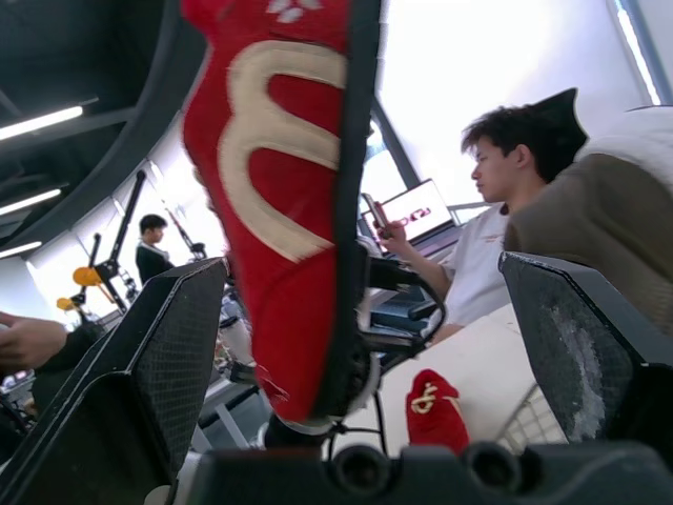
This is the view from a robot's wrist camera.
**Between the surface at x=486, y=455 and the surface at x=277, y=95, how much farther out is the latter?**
5.8 cm.

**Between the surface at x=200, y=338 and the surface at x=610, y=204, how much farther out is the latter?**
12.4 cm.

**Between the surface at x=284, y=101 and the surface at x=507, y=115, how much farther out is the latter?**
95.7 cm.

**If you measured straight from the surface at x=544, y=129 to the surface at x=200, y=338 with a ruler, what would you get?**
113.7 cm.

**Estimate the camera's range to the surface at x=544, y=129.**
102.7 cm.

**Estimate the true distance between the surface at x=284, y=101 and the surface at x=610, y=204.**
18.7 cm.

